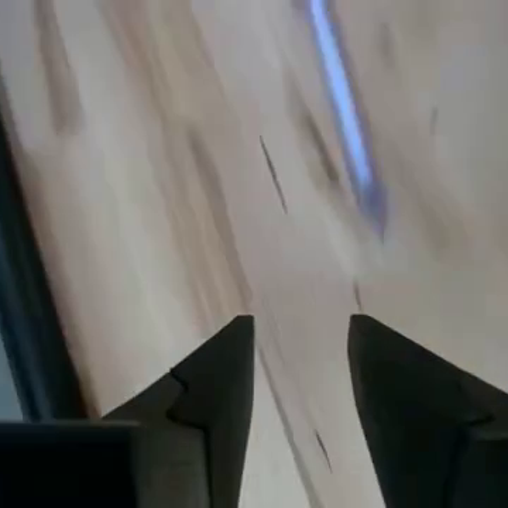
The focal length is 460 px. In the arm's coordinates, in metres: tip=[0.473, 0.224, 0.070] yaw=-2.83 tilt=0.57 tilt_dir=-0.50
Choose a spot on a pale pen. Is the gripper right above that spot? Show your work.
Pale pen: pixel (352, 127)
Going straight down, the gripper lands at: (361, 318)
Gap right in the image ~ 0.000 m
Gap up in the image ~ 0.068 m
Image right, in the arm's axes = (cos(yaw), sin(yaw)) = (cos(-2.83), sin(-2.83)) = (-0.952, -0.307)
Image up, in the arm's axes = (-sin(yaw), cos(yaw)) = (0.307, -0.952)
Move = gap right * image right + gap up * image up = 0.000 * (-0.952, -0.307) + 0.068 * (0.307, -0.952) = (0.021, -0.065) m
New position = tip + move = (0.473, 0.224) + (0.021, -0.065) = (0.494, 0.159) m
Length of the move = sqrt(0.021**2 + (-0.065)**2) = 0.068 m
Lined up (within 0.02 m)? 0.068 >= 0.02, so no
